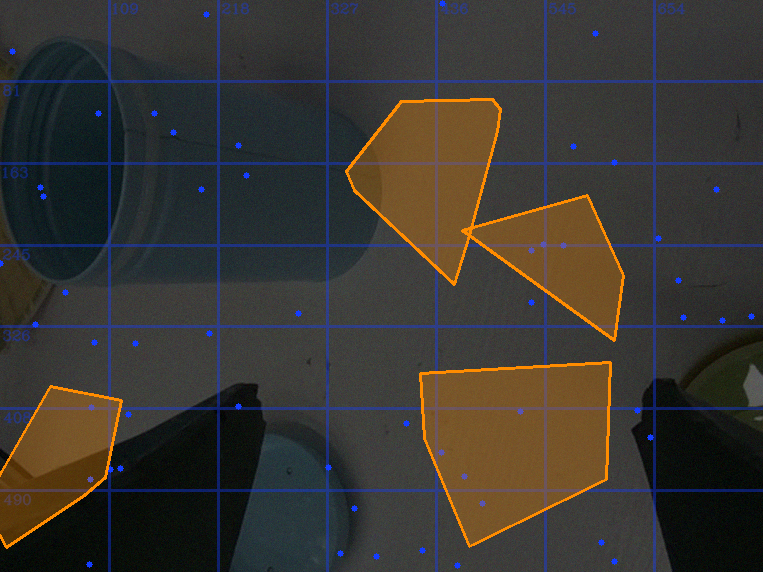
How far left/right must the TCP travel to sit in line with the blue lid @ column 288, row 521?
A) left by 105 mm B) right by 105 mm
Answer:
A
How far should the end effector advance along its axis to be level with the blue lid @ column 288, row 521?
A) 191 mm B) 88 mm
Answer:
B
